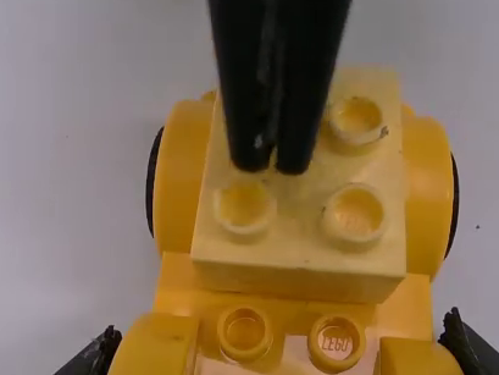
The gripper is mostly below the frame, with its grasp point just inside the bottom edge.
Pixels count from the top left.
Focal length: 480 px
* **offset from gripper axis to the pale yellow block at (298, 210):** Right: 0.2 inches; up: 1.4 inches.
